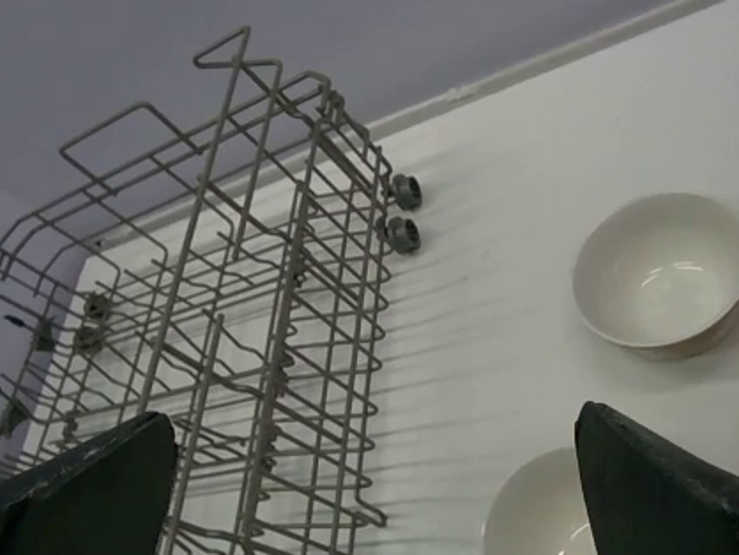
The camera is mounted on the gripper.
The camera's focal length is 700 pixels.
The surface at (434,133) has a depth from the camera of 71.6 cm.
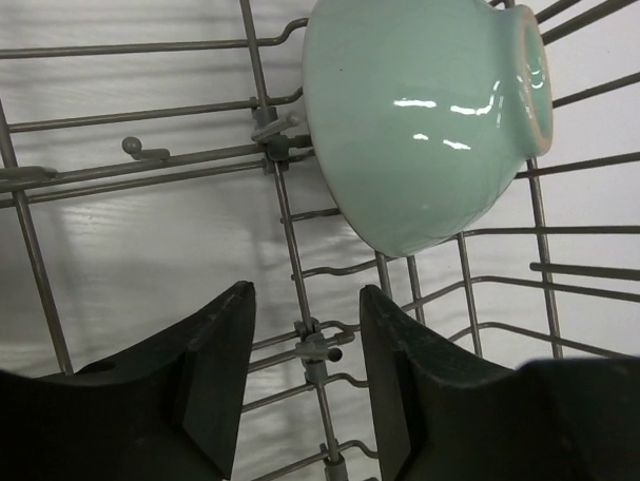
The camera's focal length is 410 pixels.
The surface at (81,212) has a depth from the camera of 18.0 cm.
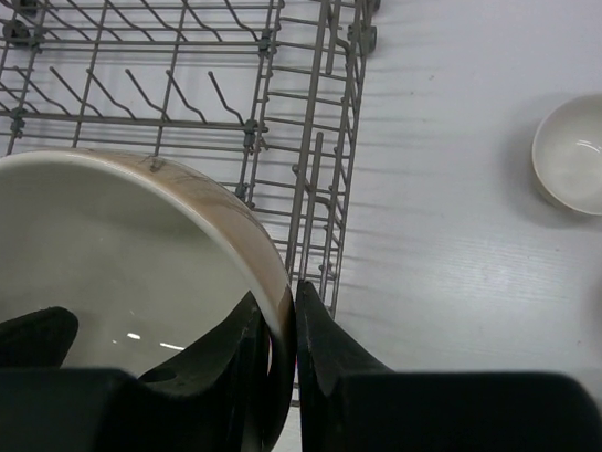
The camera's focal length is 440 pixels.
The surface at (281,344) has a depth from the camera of 11.2 cm.
